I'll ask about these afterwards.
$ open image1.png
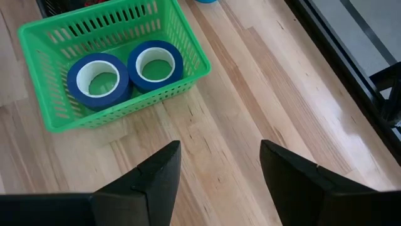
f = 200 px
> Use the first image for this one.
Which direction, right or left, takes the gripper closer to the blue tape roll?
left
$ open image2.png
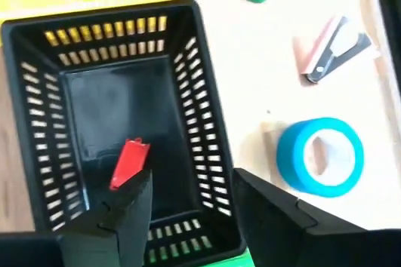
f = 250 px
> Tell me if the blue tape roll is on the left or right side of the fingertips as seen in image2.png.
right
